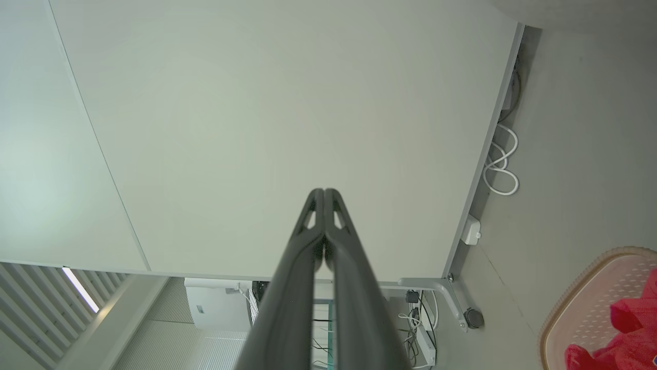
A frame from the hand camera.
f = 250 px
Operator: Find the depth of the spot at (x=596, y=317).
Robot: 36.0 centimetres or so.
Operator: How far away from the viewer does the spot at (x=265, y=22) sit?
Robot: It's about 58.5 centimetres away.
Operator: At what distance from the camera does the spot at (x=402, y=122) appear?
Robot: Around 69.4 centimetres.
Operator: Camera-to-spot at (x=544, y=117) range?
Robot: Roughly 59.4 centimetres.
